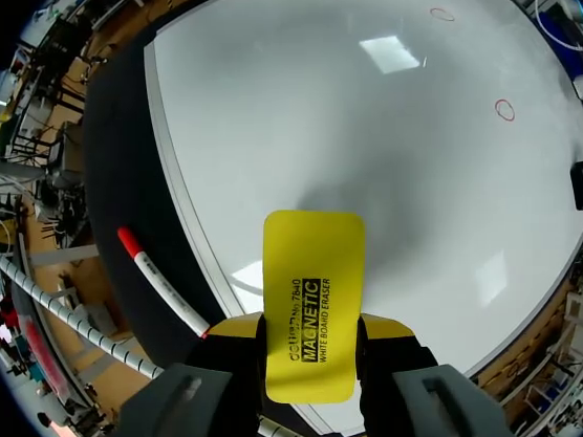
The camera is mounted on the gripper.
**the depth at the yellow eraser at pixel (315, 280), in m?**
Roughly 0.092 metres

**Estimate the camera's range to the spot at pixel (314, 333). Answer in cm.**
Roughly 8.8 centimetres

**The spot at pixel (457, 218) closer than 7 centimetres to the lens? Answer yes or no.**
No

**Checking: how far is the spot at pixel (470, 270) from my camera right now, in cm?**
Roughly 14.8 centimetres

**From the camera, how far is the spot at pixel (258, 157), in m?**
Roughly 0.168 metres

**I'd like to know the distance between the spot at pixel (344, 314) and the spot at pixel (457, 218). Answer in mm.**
Roughly 141 millimetres

